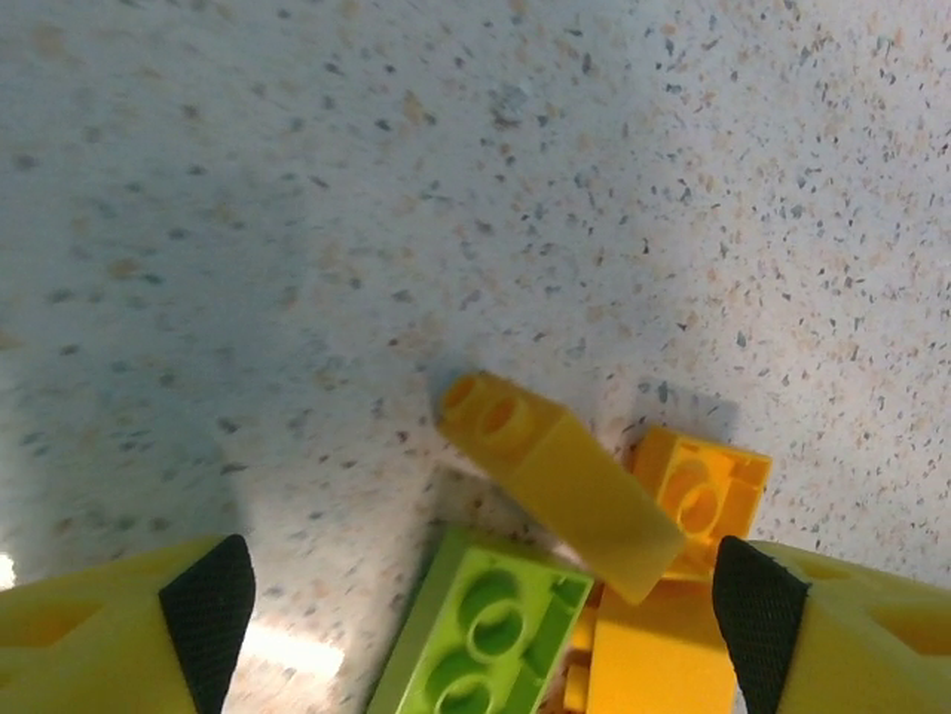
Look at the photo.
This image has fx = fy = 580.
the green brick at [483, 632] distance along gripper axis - 0.5 inches.
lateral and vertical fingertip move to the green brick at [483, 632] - 0.0 inches right and 1.2 inches down.
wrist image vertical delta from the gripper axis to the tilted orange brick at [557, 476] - 0.6 inches up.
